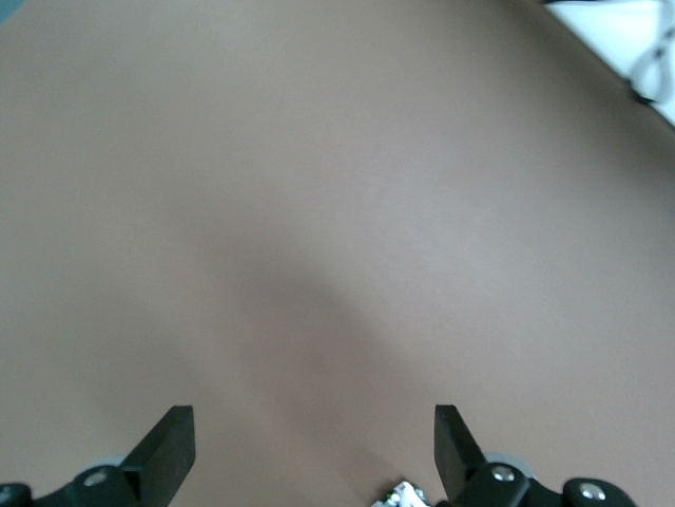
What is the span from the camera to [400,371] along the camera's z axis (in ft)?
1.511

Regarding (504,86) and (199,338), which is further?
(199,338)

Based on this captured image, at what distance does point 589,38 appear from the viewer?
17.24 inches

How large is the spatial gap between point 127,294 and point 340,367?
0.278 m

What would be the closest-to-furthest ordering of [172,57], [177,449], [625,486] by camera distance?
1. [177,449]
2. [625,486]
3. [172,57]

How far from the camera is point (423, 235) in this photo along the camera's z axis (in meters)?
0.458

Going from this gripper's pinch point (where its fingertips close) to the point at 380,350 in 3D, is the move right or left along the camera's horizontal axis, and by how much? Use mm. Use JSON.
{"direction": "right", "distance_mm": 55}

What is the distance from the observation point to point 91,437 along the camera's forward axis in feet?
1.667

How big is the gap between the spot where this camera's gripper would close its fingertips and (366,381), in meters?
0.313

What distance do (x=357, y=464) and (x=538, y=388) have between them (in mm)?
219

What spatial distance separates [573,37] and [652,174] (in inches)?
6.70

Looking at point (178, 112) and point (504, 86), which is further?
point (178, 112)

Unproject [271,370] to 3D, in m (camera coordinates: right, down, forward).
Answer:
(-0.081, 0.131, 0.480)

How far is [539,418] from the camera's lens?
17.36 inches

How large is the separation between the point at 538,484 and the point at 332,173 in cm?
40.2

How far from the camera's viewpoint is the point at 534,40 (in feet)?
1.457

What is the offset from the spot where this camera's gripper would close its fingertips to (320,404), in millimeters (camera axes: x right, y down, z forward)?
(-14, 106, 307)

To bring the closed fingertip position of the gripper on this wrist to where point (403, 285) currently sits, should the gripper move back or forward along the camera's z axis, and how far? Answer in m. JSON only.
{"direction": "forward", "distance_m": 0.297}

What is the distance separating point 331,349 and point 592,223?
31.6 centimetres

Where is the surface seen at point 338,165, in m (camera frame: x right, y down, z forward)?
(-0.003, -0.107, 0.472)

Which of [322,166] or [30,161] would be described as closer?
[322,166]

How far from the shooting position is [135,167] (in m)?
0.504

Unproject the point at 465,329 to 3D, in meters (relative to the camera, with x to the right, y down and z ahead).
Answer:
(0.138, 0.078, 0.452)

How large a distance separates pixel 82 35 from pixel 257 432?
0.540m

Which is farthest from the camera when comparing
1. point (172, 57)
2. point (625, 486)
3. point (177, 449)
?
point (172, 57)

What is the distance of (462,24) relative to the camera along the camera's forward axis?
1.489ft

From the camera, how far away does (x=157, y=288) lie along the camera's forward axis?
49.9 centimetres
